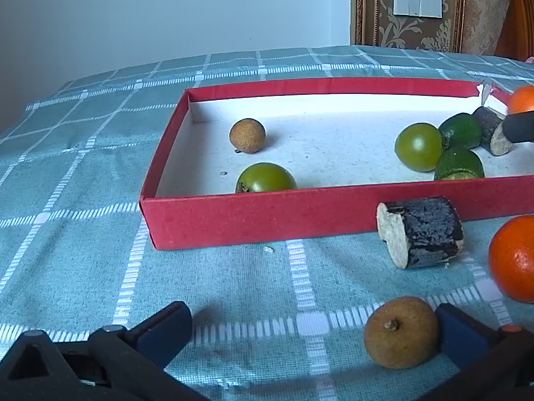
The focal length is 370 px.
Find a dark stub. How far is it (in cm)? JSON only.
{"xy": [421, 238], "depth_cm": 16.3}
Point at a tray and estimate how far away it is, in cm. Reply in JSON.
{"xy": [323, 219], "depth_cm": 18.9}
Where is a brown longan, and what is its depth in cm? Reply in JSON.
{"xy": [400, 331], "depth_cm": 12.5}
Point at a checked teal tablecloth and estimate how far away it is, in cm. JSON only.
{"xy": [52, 226], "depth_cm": 20.6}
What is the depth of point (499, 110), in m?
0.344
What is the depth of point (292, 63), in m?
0.513
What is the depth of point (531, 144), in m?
0.297
